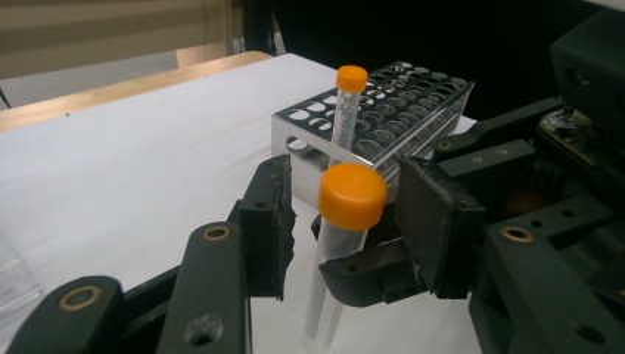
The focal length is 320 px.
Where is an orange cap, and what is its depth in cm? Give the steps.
Pixel: (353, 188)
Edges: (346, 229), (357, 163)
Span in the image = √((357 − 346)² + (229 − 163)²) = 67 px
Real span ≈ 2.2 cm
Depth = focal length × real span ÷ span in the image = 320 × 2.2 ÷ 67 = 10.5 cm
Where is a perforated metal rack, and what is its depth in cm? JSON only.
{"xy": [413, 99], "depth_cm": 32.3}
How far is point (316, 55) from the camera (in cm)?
139.1
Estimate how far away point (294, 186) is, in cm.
30.0
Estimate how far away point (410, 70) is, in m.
0.395
